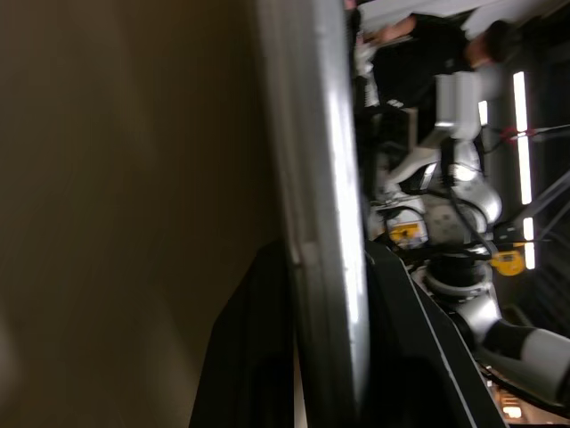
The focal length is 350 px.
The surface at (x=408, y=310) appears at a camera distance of 2.6in.
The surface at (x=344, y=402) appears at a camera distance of 2.4in.
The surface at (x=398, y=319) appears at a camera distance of 2.5in.
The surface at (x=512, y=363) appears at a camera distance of 13.0in.
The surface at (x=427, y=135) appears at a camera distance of 9.6in.
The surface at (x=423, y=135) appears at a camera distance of 9.8in.
